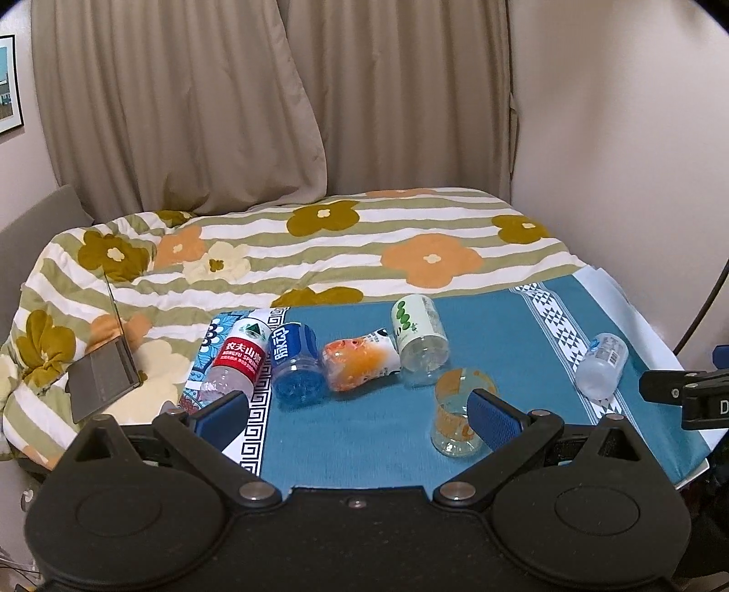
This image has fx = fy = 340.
<question>Compare the surface at column 492, row 131 with the surface at column 555, row 194: which one is closer to the camera?</question>
<answer>the surface at column 555, row 194</answer>
<question>Depth estimate for the surface at column 367, row 194, please. Give it in centimetres.</question>
<answer>138.9cm</answer>
<question>For this image, determine the depth of the surface at column 139, row 157. Give it in centimetres.</question>
<answer>119.4cm</answer>
<question>The surface at column 563, row 305 and the surface at column 236, row 254: which of them is farther from the lens?</question>
<answer>the surface at column 236, row 254</answer>
<question>Please report the distance between the lens and the surface at column 370, row 42. Give it in centimetres.</question>
<answer>106.1cm</answer>
